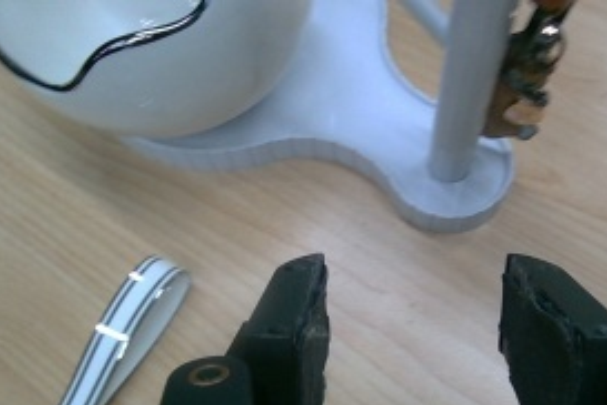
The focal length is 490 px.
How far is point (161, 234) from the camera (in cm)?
22.7
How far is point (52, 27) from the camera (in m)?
0.22
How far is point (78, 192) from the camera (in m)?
0.24
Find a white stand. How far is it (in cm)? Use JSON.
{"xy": [343, 114], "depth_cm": 23.2}
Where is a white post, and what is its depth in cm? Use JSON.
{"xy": [468, 32], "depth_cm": 14.4}
